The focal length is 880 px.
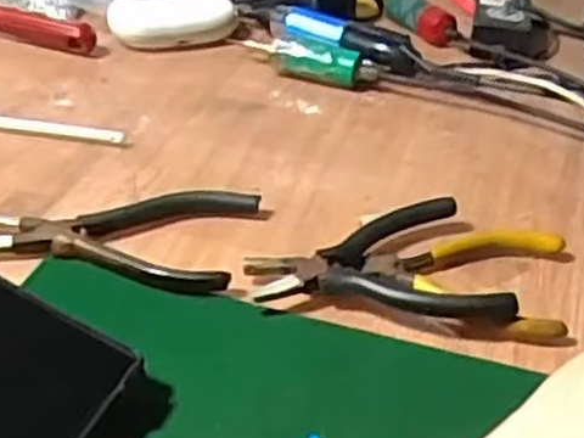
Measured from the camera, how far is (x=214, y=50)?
26.66 inches

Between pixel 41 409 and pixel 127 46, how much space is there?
1.226 feet

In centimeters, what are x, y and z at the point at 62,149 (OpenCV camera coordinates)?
(-13.6, -4.1, 55.0)

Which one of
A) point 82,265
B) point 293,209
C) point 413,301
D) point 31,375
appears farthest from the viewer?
point 293,209

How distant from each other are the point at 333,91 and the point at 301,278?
0.759ft

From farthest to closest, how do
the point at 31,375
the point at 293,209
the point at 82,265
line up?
the point at 293,209 > the point at 82,265 > the point at 31,375

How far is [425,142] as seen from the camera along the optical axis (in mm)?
578

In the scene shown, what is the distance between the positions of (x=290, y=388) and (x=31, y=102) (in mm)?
304

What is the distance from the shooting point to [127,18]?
26.27 inches

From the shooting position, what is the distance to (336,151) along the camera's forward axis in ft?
1.845

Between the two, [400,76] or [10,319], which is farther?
[400,76]

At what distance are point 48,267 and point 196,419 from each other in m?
0.133

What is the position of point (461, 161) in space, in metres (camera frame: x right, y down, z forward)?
(0.109, -0.037, 0.558)

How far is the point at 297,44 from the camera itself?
2.076ft

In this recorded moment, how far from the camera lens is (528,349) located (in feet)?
1.375

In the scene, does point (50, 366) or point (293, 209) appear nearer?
point (50, 366)

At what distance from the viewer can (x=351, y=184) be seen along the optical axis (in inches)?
20.90

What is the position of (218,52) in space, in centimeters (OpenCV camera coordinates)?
(-5.3, -12.3, 67.5)

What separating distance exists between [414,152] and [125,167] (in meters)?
0.179

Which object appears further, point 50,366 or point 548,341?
point 548,341

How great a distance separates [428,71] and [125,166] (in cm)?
22.9

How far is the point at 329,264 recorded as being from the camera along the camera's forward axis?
438 mm

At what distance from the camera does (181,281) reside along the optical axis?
1.447 feet
